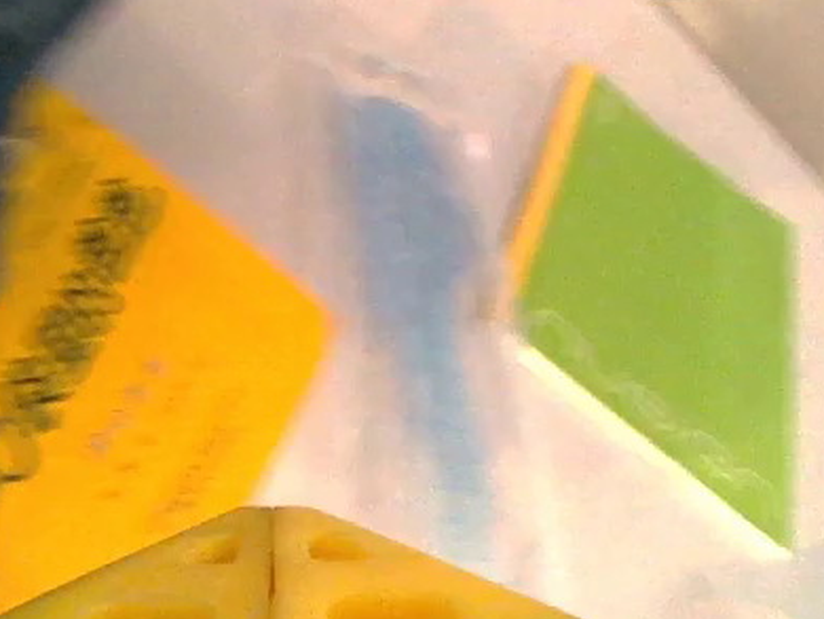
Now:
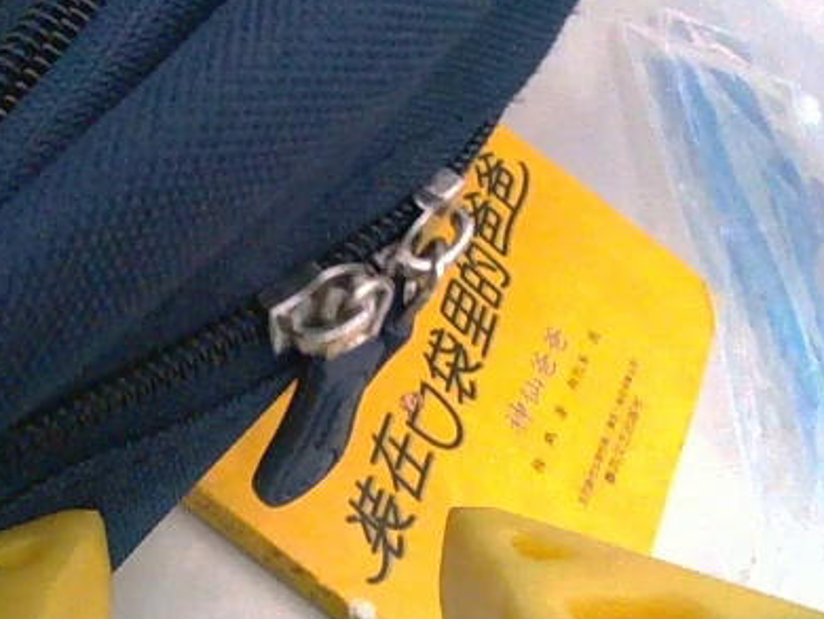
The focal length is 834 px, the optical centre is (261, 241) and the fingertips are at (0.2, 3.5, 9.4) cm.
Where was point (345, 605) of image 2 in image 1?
out of view
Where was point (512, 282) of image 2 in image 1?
[125, 309]
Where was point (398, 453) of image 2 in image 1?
out of view
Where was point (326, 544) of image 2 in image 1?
out of view
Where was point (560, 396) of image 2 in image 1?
[151, 424]
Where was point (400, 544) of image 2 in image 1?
out of view
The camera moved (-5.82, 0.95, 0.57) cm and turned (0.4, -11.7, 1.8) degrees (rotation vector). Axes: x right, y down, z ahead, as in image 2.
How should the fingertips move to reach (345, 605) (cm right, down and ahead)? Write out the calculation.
In image 1: out of view, so can't triangulate
Estimated depth ≈ 16.6 cm
Right of the camera = (x − centre x) × depth / focal length = (345 − 261) × 16.6 / 834 = 1.7 cm
Down from the camera = (y − centre y) × depth / focal length = (605 − 241) × 16.6 / 834 = 7.2 cm
From the fingertips = (right, down, depth) − fingertips = (1.7, 7.2, 16.6) − (0.2, 3.5, 9.4) = (1.5, 3.7, 7.2) cm
Between the fingers? no
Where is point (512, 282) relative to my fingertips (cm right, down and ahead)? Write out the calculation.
In image 1: (125, 309)
Lens distortion: small
With the camera's turn undone = (125, 309) rotated by (-0.4, 11.7, -1.8) degrees = (299, 316)
Shift in x = 299 − 512 = -213 px
Pixels from centre = 299 − 261 = 38 px
Depth = (focal length × move right − pixels from centre × move ahead) / shift = (834 × (-5.82) − 38 × 0.57) / (-213) = (-4853.88 − 21.66) / (-213) = -4875.54 / (-213) = 22.9 cm
Right of the camera = (x − centre x) × depth / focal length = (512 − 261) × 22.9 / 834 = 6.9 cm
Down from the camera = (y − centre y) × depth / focal length = (282 − 241) × 22.9 / 834 = 1.1 cm
From the fingertips = (right, down, depth) − fingertips = (6.9, 1.1, 22.9) − (0.2, 3.5, 9.4) = (6.7, -2.4, 13.5) cm
Between the fingers? no
